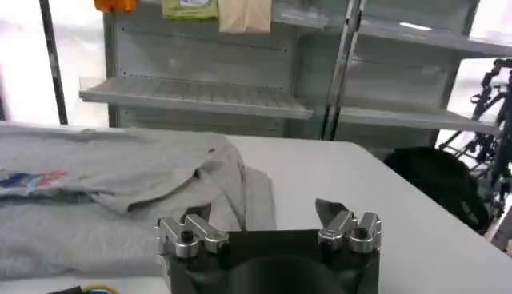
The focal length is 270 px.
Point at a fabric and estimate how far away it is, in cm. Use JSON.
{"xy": [244, 14], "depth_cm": 94.4}
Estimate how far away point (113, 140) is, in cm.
45.4
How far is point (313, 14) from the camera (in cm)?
101.4
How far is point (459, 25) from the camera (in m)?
1.485
